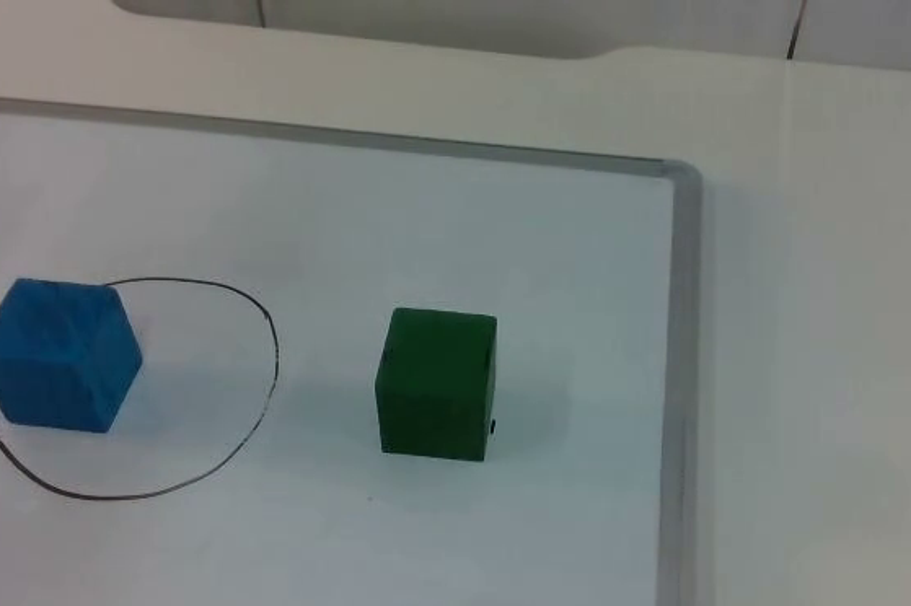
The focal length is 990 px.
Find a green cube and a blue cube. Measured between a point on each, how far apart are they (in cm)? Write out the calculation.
Green cube: pixel (434, 386), depth ≈ 43.0 cm
Blue cube: pixel (57, 351), depth ≈ 44.0 cm
Difference in the image plane ≈ 16.6 cm
Depth difference = 44.0 - 43.0 = 1.0 cm
Total distance = √(difference in the image plane² + depth difference²) = √(16.6² + 1.0²) = 16.6 cm
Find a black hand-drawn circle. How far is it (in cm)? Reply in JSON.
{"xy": [188, 281], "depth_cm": 54.7}
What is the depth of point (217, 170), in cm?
61.2
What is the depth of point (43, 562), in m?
0.43
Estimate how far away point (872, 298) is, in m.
0.55
